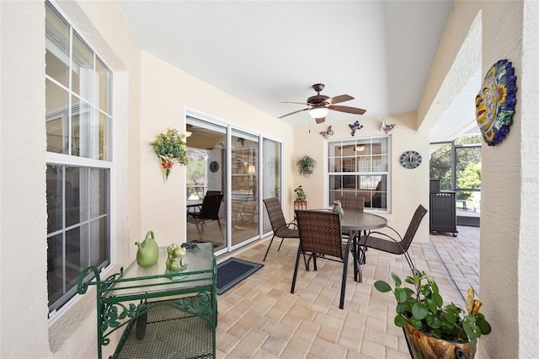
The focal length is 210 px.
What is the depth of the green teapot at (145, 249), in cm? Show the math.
Edge pixels: (148, 231), (150, 267)
Real size ≈ 25.8 cm
Size in the image = √((150 − 148)² + (267 − 231)²) = 36 px
Depth = focal length × real size ÷ size in the image = 210 × 25.8 ÷ 36 = 150.5 cm
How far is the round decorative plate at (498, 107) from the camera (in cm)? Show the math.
Edge pixels: (498, 60), (493, 146)
Real size ≈ 36.0 cm
Size in the image = √((498 − 493)² + (146 − 60)²) = 86 px
Depth = focal length × real size ÷ size in the image = 210 × 36.0 ÷ 86 = 87.9 cm
